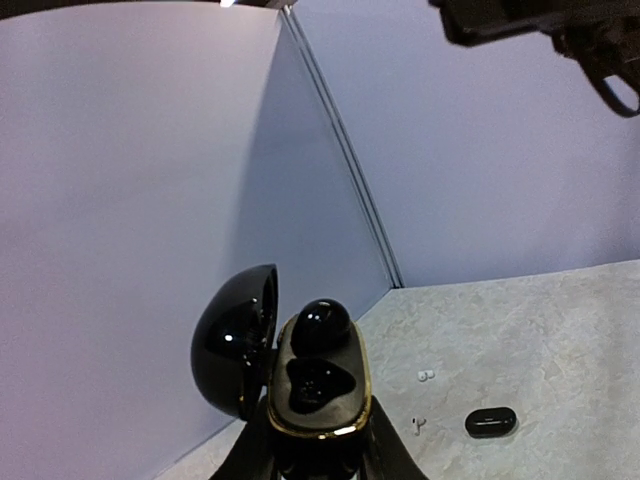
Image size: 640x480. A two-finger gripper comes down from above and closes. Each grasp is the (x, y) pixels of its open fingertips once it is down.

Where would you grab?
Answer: [[462, 421], [523, 424]]

